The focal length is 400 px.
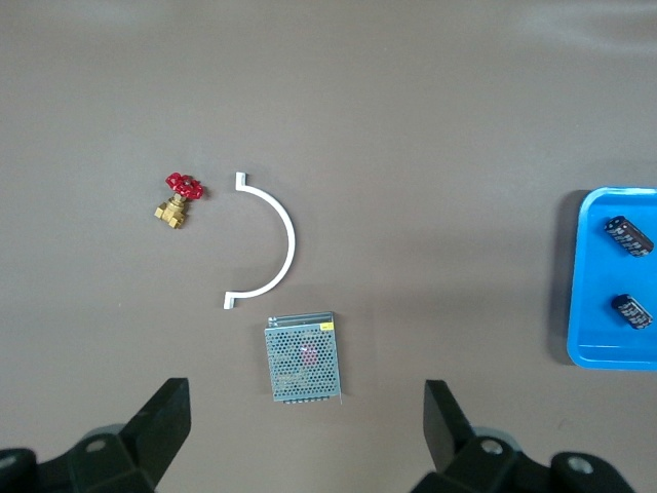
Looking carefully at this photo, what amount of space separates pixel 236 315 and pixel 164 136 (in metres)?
0.28

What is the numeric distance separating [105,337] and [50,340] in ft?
0.28

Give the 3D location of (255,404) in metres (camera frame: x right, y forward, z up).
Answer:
(-0.119, 0.614, -0.237)

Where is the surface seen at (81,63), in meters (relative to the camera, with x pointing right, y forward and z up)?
(-0.358, 0.564, 0.268)

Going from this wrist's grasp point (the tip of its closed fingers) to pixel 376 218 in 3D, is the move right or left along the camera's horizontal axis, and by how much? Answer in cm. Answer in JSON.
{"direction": "right", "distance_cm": 7.5}

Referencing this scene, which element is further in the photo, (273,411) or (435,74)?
(273,411)

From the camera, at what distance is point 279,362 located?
56.8 centimetres

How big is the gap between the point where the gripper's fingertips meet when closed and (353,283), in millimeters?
433

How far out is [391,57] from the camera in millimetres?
562

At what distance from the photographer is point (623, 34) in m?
0.56

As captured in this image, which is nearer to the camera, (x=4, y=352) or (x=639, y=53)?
(x=639, y=53)

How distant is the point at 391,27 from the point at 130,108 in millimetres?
391

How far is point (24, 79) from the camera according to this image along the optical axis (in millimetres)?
566

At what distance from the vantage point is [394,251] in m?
0.59

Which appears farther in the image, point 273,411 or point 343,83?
point 273,411

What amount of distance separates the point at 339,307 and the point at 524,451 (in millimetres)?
373

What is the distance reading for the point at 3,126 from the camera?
57.2cm

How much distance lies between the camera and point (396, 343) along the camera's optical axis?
0.60 meters

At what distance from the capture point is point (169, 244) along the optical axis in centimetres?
59.0

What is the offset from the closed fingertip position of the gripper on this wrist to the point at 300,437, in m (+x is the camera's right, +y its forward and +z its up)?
(-0.039, 0.456, -0.229)

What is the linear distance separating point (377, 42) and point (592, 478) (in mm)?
584

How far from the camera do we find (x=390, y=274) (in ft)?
1.95

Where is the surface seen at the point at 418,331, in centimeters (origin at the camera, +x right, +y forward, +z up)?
(13.1, 60.2, -12.2)

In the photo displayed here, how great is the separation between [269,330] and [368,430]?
230 millimetres

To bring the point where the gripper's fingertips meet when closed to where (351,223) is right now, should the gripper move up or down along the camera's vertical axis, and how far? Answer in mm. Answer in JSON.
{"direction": "up", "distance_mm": 103}
